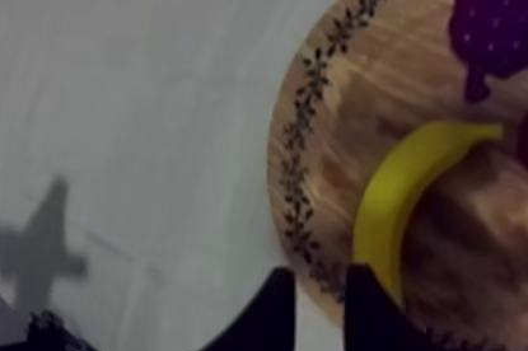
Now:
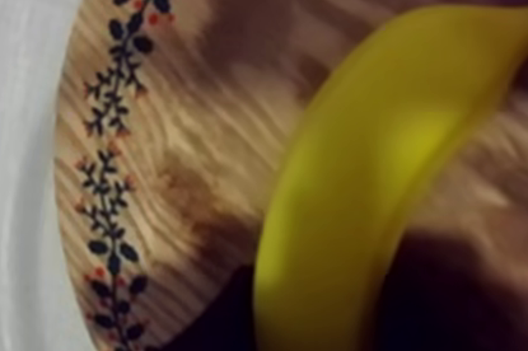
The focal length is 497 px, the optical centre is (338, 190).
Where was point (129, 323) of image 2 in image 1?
[302, 233]
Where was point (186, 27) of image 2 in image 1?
[330, 104]
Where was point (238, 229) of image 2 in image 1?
[355, 187]
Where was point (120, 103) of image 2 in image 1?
[301, 136]
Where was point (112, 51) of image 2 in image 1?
[296, 114]
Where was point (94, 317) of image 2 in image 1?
[285, 232]
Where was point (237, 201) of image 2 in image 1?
[355, 176]
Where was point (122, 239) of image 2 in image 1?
[301, 194]
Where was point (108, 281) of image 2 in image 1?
[294, 215]
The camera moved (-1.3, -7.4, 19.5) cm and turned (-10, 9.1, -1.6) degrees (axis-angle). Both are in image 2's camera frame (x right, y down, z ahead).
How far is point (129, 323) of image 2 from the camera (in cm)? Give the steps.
In image 1: (302, 233)
Lens distortion: too large to triangulate
Depth ≈ 14.4 cm
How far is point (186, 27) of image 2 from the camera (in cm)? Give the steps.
In image 1: (330, 104)
Lens distortion: too large to triangulate
Depth ≈ 13.4 cm
